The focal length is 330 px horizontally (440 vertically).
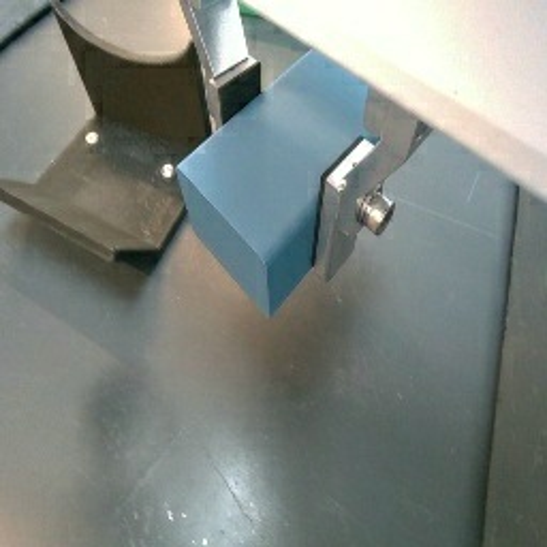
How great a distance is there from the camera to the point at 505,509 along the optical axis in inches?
5.57

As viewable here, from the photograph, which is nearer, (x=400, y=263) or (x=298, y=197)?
(x=298, y=197)

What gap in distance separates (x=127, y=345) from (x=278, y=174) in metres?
0.13

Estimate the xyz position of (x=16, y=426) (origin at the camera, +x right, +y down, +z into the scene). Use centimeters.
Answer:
(-13.9, 6.3, 18.2)

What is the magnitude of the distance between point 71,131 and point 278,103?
0.787ft

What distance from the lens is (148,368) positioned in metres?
0.19

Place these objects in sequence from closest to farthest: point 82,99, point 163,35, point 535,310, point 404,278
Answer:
point 535,310, point 404,278, point 82,99, point 163,35

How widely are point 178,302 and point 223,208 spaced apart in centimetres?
10.9

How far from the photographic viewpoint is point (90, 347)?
0.658ft

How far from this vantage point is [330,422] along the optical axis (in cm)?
17.4

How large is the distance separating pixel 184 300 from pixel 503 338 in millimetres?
184

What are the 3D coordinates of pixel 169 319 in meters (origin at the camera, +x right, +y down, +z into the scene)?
(-0.060, 0.021, 0.206)

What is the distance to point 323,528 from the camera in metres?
0.15

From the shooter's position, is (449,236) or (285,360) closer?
(285,360)

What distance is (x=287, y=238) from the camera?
10.9cm

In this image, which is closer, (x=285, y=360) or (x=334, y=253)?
(x=334, y=253)

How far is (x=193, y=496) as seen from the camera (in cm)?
16.3

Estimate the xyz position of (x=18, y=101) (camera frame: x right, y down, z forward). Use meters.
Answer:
(-0.237, -0.123, 0.314)

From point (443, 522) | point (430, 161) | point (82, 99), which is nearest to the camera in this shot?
point (443, 522)

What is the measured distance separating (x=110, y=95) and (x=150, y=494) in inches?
8.79

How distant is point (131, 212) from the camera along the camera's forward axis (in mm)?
236

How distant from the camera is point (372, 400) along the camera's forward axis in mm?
177

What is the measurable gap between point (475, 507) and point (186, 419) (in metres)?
0.14
